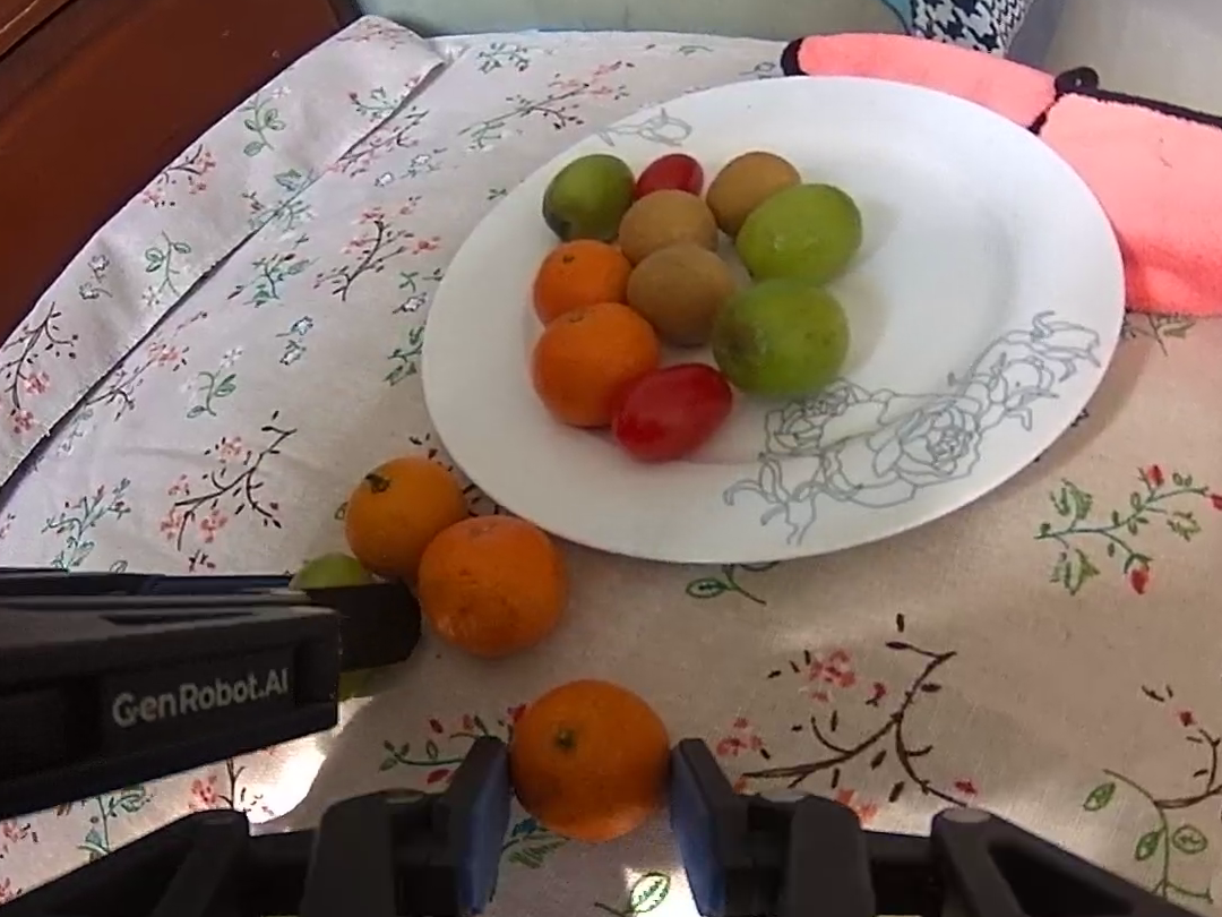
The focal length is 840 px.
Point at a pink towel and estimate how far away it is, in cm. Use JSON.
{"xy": [1221, 215], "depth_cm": 17.0}
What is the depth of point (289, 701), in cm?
12.2
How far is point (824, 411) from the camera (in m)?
0.20
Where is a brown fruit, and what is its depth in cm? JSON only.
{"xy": [681, 288], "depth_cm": 20.9}
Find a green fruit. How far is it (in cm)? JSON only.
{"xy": [781, 333], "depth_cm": 18.7}
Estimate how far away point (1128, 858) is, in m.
0.14
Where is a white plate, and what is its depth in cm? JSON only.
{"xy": [982, 292], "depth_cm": 20.3}
